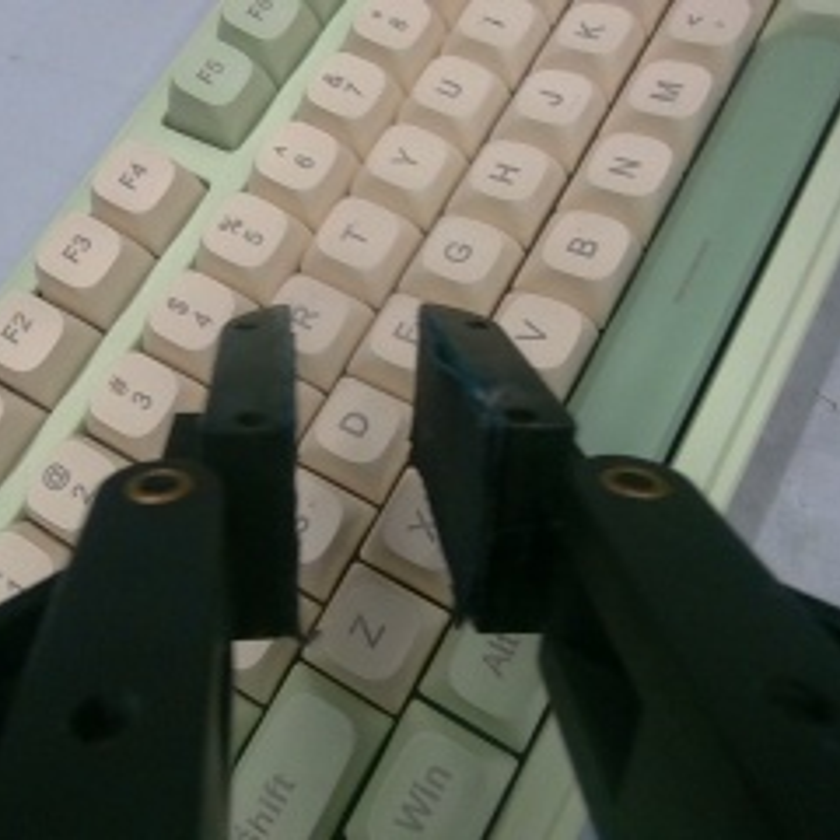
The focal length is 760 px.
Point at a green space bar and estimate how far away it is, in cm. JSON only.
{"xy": [698, 271], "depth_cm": 12.8}
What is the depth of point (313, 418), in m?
0.13
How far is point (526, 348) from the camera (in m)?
0.13
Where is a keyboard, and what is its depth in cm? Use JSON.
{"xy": [579, 166], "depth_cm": 14.6}
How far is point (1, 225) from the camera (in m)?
0.21
